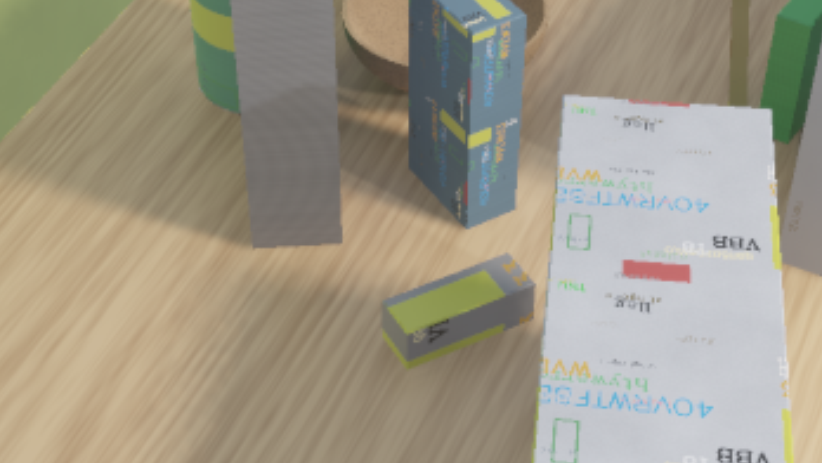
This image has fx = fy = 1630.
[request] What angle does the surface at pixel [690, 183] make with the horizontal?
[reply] 0°
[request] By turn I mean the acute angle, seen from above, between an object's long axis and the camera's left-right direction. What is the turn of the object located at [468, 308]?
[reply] 29°
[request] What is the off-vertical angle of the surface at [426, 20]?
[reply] 0°
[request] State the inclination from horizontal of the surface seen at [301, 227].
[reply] 90°
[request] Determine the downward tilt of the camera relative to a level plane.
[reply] 43°
